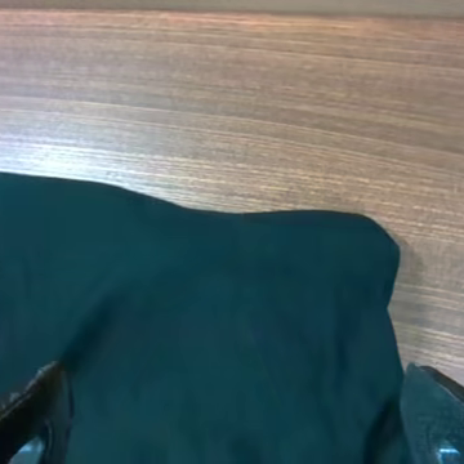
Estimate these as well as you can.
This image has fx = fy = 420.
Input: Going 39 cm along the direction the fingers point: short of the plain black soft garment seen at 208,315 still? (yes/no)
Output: No
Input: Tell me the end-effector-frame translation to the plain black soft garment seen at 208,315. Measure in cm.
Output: 2.8 cm to the left / 10.6 cm down / 17.2 cm forward
